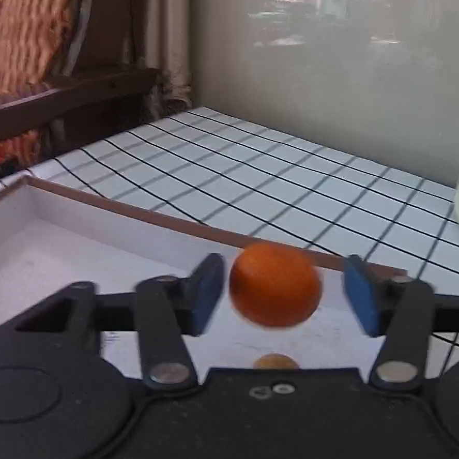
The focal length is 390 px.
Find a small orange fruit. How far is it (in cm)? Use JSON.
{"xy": [275, 286], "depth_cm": 13.0}
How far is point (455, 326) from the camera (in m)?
0.084
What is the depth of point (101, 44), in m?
0.557
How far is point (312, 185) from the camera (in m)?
0.424
